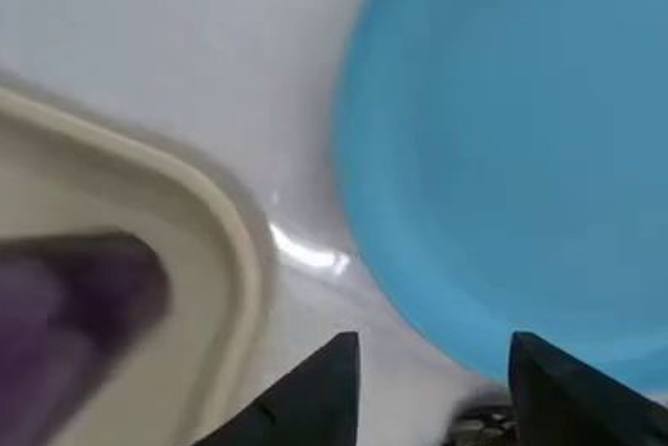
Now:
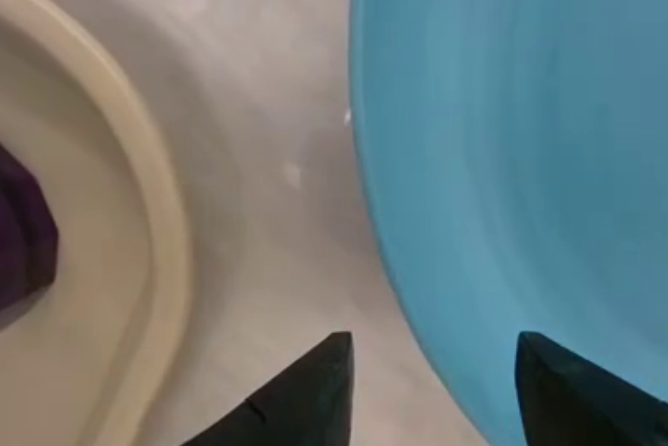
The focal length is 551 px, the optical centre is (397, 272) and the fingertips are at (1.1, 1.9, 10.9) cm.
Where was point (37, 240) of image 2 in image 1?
[162, 286]
